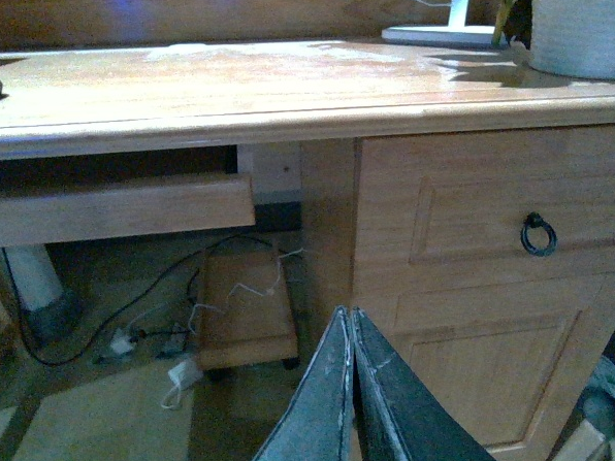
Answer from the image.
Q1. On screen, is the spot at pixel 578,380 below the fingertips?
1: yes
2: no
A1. 1

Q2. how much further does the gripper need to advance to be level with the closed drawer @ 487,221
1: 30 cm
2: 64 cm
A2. 1

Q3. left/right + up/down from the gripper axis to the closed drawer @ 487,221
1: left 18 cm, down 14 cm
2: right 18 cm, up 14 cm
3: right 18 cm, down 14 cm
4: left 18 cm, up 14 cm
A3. 3

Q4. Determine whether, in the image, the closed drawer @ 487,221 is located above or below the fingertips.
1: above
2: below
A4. 1

